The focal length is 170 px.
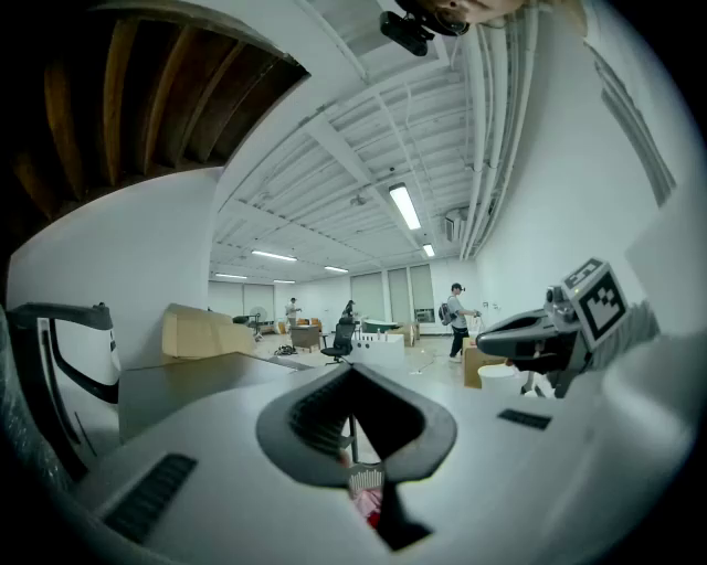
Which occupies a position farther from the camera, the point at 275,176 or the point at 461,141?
the point at 275,176

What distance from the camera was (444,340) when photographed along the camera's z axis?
4.539 metres

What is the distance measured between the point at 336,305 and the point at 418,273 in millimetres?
2937

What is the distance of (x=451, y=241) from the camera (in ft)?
11.445

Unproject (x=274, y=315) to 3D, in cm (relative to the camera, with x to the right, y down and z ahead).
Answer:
(-274.9, 119.5, 555.8)

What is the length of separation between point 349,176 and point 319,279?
4.328 metres

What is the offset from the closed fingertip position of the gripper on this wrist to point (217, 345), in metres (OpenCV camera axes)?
(-0.775, 0.314, 0.651)

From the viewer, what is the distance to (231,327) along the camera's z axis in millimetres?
928

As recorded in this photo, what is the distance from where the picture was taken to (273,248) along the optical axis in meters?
3.974

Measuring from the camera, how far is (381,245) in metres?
4.180

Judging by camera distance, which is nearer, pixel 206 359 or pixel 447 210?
pixel 206 359

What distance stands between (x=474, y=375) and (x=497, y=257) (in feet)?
7.460

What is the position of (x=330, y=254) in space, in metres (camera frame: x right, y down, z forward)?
(-0.593, -0.778, 4.659)

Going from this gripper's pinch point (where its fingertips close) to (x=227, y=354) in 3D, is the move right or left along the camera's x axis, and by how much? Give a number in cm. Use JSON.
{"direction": "left", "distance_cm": 67.9}

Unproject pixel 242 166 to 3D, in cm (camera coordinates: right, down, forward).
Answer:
(-101.7, -108.1, 119.9)

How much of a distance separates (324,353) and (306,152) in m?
3.271

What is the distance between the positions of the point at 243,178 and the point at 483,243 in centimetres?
440.8

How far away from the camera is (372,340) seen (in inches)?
130.82

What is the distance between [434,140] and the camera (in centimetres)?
128.5

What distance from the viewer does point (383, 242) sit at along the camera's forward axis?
397.7 cm

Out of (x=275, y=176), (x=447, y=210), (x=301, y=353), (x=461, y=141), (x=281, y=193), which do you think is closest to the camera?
(x=461, y=141)

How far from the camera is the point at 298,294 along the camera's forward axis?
5.812m

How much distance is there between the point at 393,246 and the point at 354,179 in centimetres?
260.6

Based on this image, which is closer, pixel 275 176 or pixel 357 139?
pixel 357 139

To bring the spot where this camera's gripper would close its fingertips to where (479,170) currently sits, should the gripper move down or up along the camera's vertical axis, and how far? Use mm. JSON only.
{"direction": "up", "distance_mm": 1125}

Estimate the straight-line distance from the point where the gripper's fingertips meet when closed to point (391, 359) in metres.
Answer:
3.464

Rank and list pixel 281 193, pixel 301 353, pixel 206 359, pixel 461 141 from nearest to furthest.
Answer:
1. pixel 206 359
2. pixel 461 141
3. pixel 281 193
4. pixel 301 353
